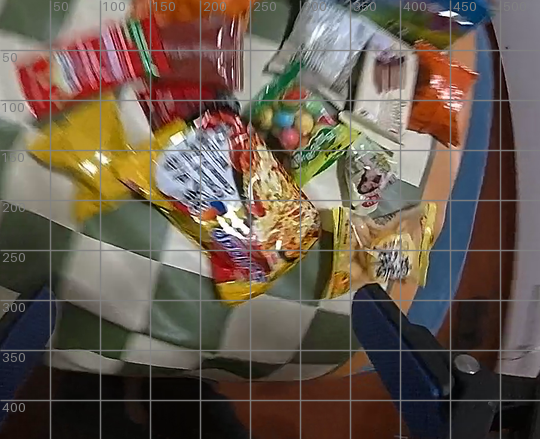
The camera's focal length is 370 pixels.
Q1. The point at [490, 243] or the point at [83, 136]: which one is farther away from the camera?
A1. the point at [490, 243]

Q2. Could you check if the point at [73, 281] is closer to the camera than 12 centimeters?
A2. nope

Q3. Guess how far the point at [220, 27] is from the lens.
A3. 27.8 centimeters

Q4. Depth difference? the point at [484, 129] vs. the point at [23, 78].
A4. 23.8 centimeters

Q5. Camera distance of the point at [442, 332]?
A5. 142.0 centimeters

